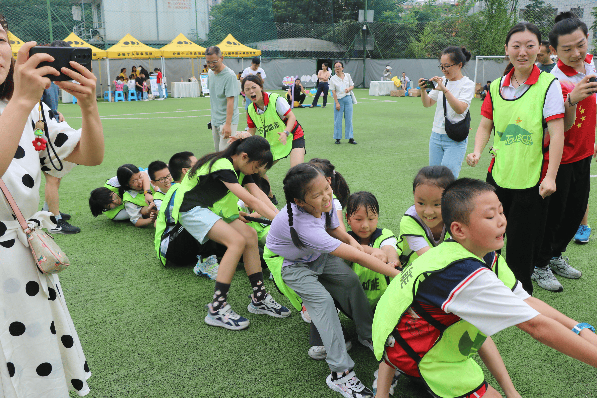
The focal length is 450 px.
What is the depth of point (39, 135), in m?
1.414
